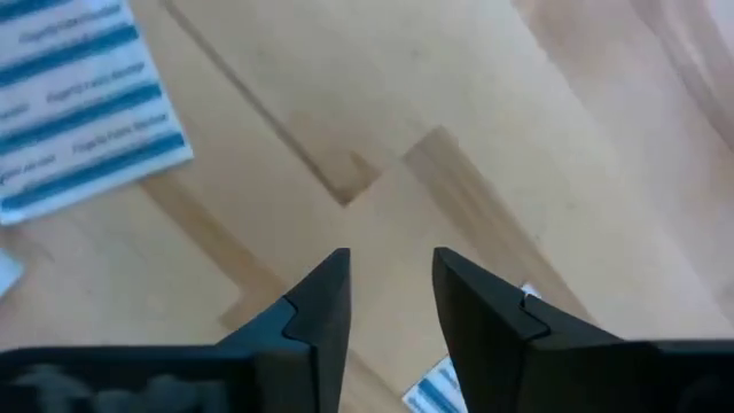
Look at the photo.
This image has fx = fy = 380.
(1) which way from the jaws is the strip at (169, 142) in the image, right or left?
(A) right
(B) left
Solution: (B)
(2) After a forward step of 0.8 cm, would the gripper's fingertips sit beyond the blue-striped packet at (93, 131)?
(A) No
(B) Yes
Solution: (A)
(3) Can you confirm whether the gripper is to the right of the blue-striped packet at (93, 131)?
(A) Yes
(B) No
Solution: (A)
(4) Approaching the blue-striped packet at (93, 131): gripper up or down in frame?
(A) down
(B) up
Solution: (B)
